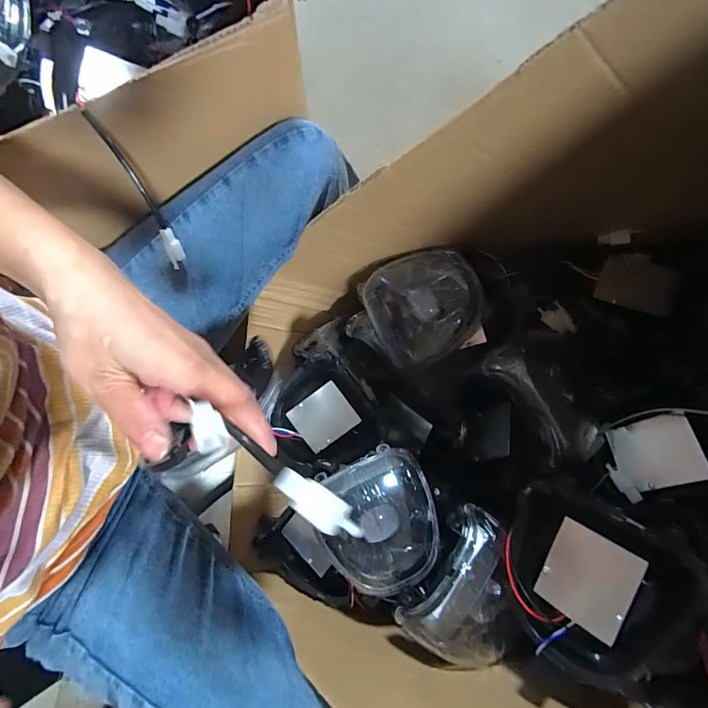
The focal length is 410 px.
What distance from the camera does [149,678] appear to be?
0.333m

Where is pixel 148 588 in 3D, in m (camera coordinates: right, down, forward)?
(-0.181, 0.208, 0.363)

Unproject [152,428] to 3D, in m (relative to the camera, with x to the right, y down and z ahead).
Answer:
(-0.091, 0.034, 0.186)

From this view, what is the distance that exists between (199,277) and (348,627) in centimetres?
38.8

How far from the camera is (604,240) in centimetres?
45.0

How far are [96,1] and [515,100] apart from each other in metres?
0.492

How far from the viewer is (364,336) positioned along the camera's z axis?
52.9 centimetres

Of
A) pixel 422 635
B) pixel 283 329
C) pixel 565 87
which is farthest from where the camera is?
pixel 283 329

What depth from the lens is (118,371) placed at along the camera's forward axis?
195 millimetres

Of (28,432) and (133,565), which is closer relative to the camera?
(28,432)

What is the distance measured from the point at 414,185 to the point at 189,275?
0.231 metres

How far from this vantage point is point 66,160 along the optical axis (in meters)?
0.344

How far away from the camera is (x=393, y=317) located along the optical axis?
0.501 meters

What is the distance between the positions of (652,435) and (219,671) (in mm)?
441

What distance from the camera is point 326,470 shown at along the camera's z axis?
477mm

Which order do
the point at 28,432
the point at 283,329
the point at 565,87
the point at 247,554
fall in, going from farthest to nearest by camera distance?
1. the point at 283,329
2. the point at 247,554
3. the point at 28,432
4. the point at 565,87

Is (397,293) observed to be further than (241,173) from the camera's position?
Yes

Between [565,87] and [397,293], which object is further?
[397,293]

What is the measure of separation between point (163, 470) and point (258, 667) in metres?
0.182

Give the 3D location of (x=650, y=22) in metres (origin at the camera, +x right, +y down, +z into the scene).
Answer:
(0.156, -0.174, 0.217)

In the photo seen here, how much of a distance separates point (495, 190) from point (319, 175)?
17.0cm

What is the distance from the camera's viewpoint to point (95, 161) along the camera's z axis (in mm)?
354

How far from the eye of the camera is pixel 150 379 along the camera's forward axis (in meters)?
0.201
